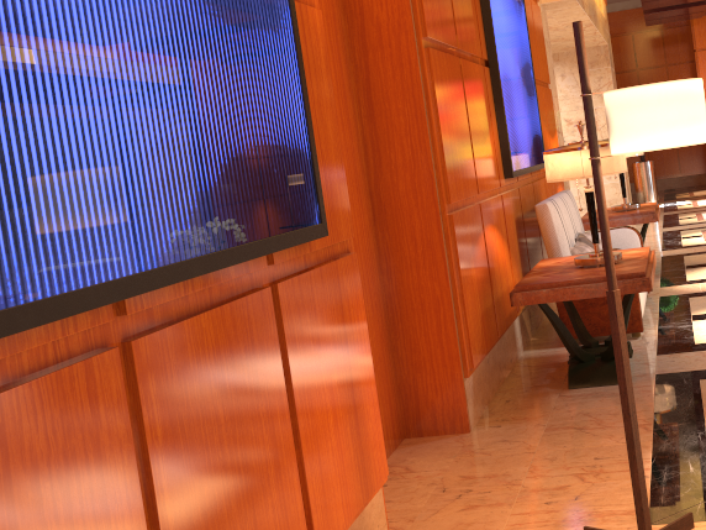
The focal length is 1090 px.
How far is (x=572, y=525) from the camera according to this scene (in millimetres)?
3742

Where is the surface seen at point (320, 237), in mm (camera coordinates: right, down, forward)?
(-90, -77, 3105)

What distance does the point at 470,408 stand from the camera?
530cm

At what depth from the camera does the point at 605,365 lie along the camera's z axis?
5.82 m

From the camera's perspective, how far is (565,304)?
648cm

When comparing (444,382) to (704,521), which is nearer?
(704,521)

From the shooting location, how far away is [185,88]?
93.8 inches

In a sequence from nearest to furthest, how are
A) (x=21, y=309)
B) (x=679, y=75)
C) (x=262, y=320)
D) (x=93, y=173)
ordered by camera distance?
(x=21, y=309)
(x=93, y=173)
(x=262, y=320)
(x=679, y=75)

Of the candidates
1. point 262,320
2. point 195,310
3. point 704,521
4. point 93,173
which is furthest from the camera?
point 704,521

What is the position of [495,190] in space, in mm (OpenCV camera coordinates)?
(871, -452, 6627)

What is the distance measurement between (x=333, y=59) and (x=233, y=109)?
2366 mm

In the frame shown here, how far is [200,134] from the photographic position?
2430mm

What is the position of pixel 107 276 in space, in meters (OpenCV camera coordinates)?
(-0.43, 0.02, 1.99)

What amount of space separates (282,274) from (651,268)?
10.6 feet

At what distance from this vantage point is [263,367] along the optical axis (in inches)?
109

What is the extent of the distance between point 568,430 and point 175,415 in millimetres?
3027

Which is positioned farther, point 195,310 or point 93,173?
point 195,310

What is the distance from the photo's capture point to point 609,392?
18.3ft

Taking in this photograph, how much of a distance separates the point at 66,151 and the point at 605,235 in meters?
1.86

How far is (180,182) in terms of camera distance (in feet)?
7.58

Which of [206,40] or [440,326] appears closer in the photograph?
[206,40]

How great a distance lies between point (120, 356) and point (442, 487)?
252cm

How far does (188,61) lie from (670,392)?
369 centimetres
